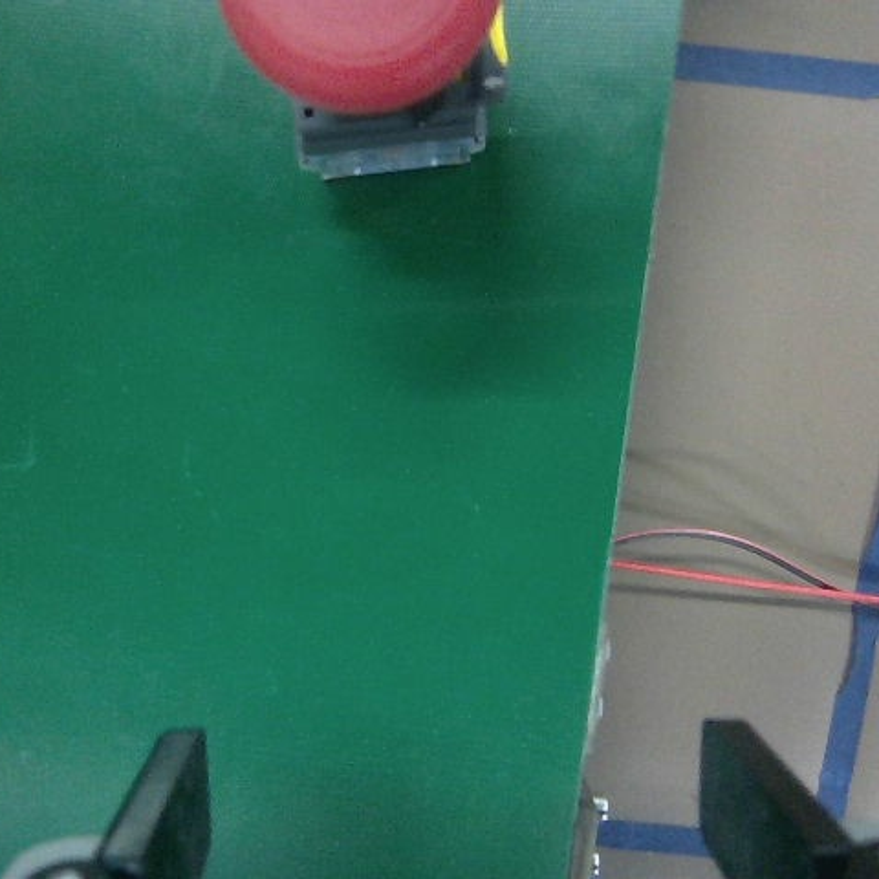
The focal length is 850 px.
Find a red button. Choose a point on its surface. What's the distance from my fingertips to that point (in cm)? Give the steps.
Where the fingertips would meet: at (449, 746), depth ≈ 16.0 cm
Red button: at (348, 55), depth ≈ 12.2 cm
Forward = object depth - fingertip depth = 12.2 - 16.0 = -3.8 cm
Right of the fingertips ≈ -1.7 cm
Down from the fingertips ≈ -11.3 cm
Total distance = sqrt(forward^2 + right^2 + down^2) = sqrt((-3.8)^2 + (-1.7)^2 + (-11.3)^2) = 12.0 cm
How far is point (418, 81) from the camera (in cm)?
12.5
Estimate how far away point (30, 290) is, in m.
0.183
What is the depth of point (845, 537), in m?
0.259
